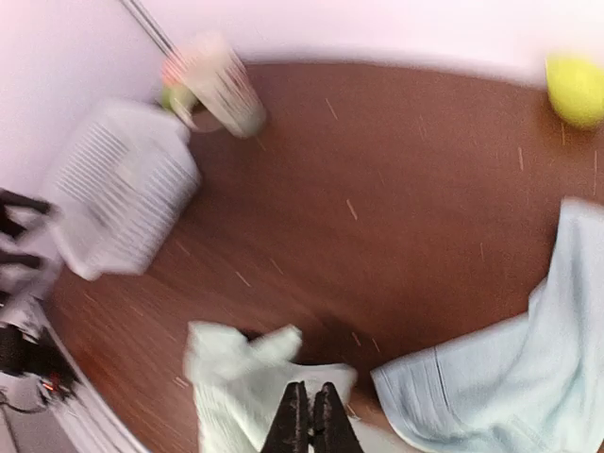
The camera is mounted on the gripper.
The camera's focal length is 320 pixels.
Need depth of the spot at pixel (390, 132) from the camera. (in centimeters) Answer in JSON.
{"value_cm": 41.0}

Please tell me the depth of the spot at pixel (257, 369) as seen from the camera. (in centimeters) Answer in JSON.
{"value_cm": 30.2}

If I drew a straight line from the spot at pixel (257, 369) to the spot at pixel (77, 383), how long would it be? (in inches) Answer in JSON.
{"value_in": 15.3}

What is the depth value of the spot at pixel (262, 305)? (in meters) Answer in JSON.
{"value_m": 0.368}

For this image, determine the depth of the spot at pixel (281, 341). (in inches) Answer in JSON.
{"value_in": 13.0}

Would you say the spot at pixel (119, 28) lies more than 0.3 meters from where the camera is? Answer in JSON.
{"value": true}

